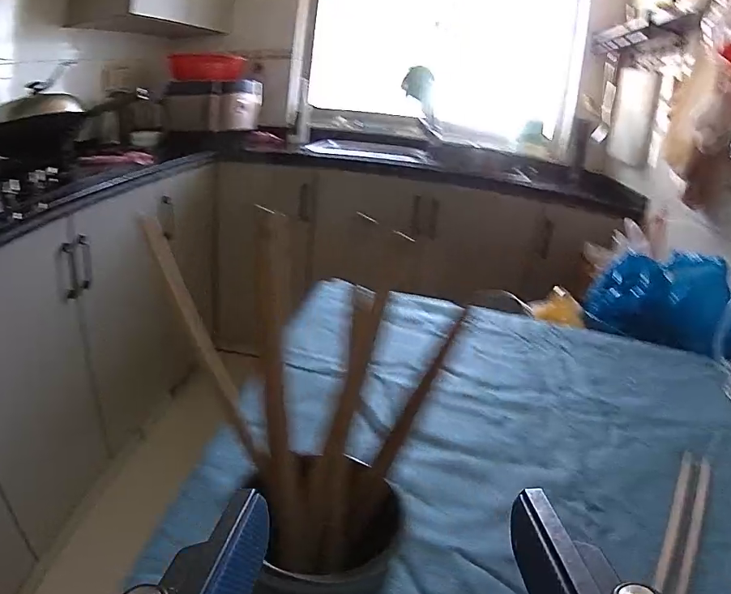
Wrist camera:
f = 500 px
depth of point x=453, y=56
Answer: About 196.4 centimeters.
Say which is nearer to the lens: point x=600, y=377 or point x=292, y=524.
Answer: Point x=292, y=524.
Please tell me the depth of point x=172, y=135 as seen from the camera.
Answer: About 161.0 centimeters.
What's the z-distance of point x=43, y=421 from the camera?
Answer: About 90.2 centimeters.
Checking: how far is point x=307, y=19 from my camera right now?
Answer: About 196.1 centimeters.
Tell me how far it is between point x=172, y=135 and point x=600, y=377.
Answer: About 158.8 centimeters.
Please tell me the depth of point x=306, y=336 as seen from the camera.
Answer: About 56.0 centimeters.
